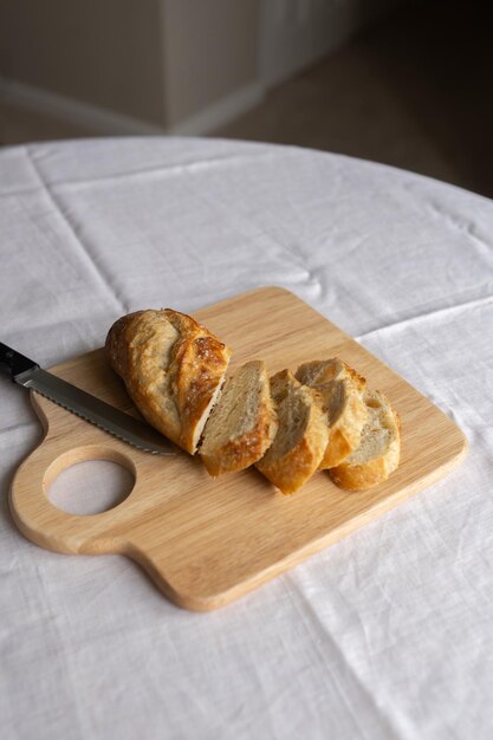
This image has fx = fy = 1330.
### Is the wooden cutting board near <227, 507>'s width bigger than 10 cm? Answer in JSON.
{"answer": true}

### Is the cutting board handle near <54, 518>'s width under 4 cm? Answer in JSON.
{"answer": false}

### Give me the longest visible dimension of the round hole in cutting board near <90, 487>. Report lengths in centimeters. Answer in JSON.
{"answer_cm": 6.7}

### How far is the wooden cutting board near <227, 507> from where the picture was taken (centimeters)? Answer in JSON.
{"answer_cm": 97.1}

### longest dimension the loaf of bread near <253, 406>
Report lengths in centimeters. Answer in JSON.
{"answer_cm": 23.8}

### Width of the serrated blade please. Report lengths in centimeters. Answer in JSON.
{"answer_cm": 1.8}

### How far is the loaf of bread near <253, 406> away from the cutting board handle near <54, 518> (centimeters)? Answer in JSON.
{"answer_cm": 17.4}

